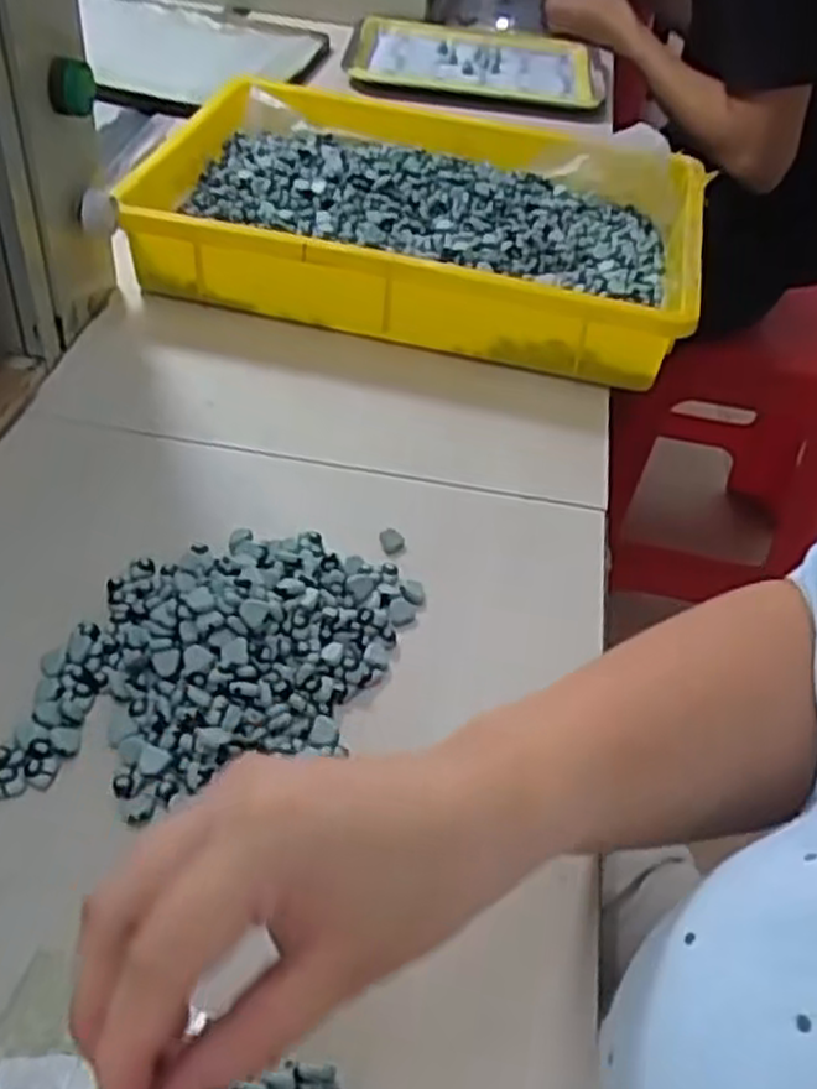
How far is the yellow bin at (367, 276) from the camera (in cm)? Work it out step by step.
Edges: (115, 186), (700, 306)
Physical span ≈ 42.2 cm
Apparent span = √((700 − 115)² + (306 − 186)²) = 597 px
Focal length ≈ 960 px
Distance = focal length × physical span / apparent span = 960 × 42.2 / 597 = 67.9 cm
